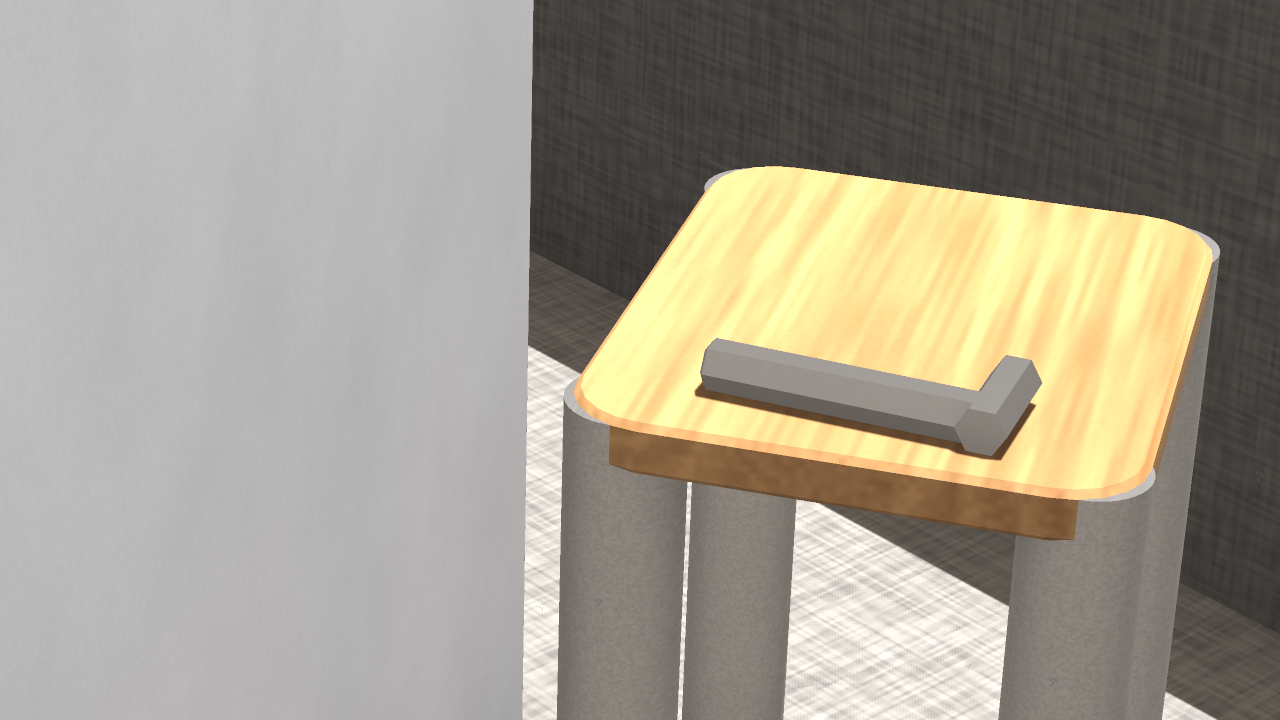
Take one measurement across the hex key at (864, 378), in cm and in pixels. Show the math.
Physical size: about 4.5 cm
Opposite edges: (707, 347), (1024, 410)
Size in the image = sqrt((1024 - 707)^2 + (410 - 347)^2) = 323 px
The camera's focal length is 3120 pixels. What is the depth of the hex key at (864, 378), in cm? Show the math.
Depth = focal length * physical size / size in the image = 3120 * 4.5 / 323 = 43.5 cm
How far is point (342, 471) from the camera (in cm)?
44.6
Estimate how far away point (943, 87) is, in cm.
64.9
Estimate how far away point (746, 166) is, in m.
0.703
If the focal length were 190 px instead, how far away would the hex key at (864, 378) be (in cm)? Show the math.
Depth = focal length * physical size / size in the image = 190 * 4.5 / 323 = 2.6 cm
